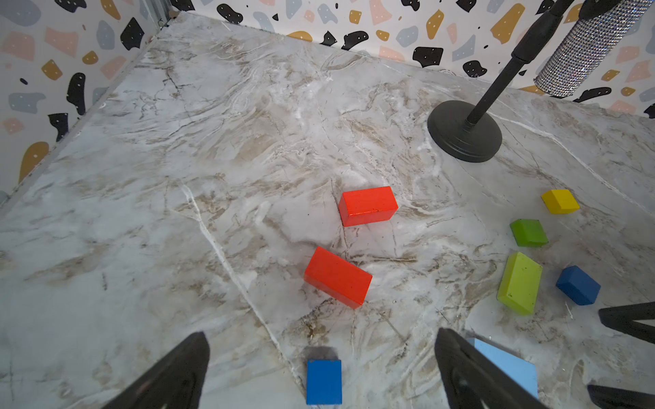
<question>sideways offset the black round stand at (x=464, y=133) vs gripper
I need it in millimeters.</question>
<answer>right by 217</answer>
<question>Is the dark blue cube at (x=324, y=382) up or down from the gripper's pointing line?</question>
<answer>down</answer>
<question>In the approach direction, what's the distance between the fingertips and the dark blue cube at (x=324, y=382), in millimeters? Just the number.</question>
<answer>54</answer>
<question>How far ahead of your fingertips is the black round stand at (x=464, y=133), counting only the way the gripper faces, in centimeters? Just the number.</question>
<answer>29.8</answer>
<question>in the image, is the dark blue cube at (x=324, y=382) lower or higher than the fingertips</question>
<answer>lower</answer>
